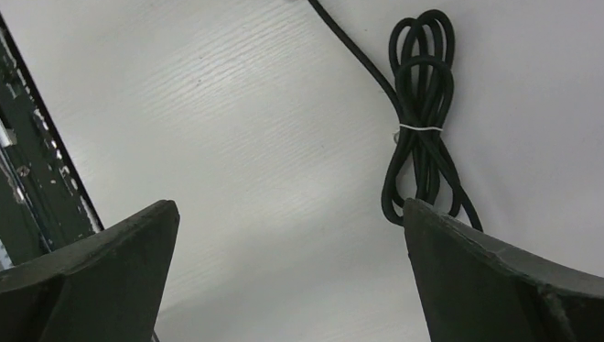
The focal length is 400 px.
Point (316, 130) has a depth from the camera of 35 cm.
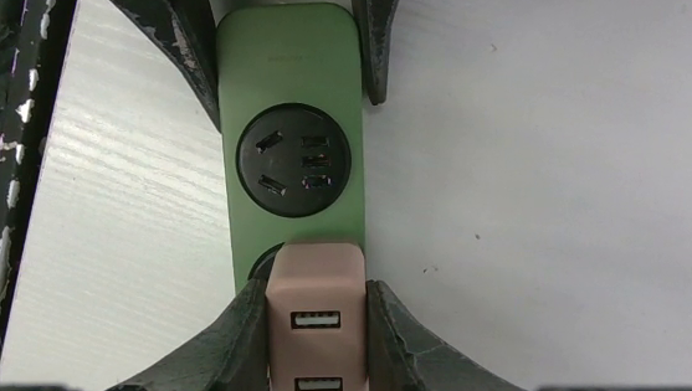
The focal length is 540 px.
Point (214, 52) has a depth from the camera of 17 cm.
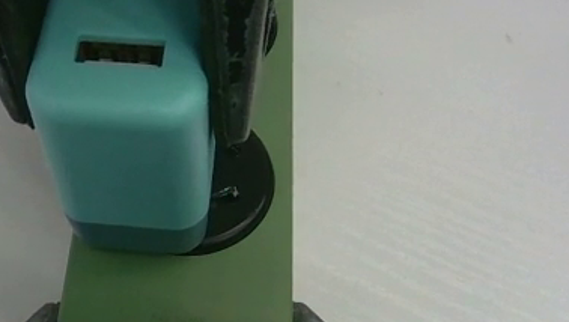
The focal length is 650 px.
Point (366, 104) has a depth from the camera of 20 cm.
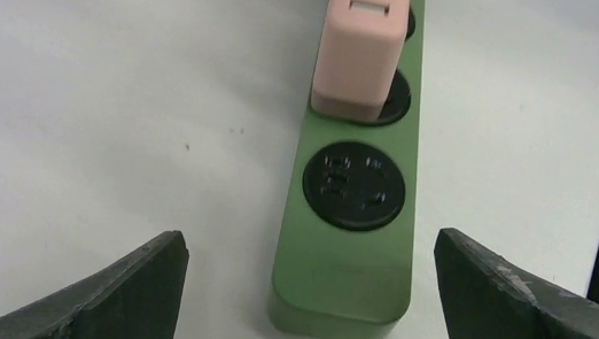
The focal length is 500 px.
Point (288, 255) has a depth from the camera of 16 cm.
